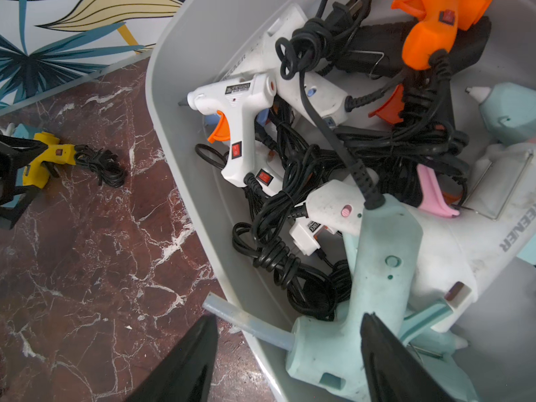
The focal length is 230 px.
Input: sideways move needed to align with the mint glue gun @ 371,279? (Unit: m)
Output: Something like 0.052 m to the right.
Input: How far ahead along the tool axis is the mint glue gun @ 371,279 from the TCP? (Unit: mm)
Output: Around 45 mm forward.
